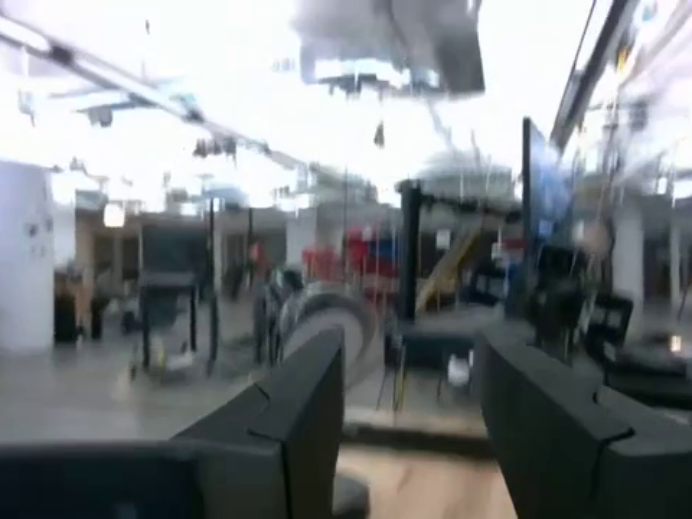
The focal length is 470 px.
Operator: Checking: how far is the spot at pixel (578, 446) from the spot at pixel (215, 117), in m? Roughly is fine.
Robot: 4.1 meters
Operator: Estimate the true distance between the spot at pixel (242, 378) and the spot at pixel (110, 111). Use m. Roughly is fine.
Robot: 2.5 meters
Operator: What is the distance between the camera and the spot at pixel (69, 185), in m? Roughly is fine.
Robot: 3.9 meters
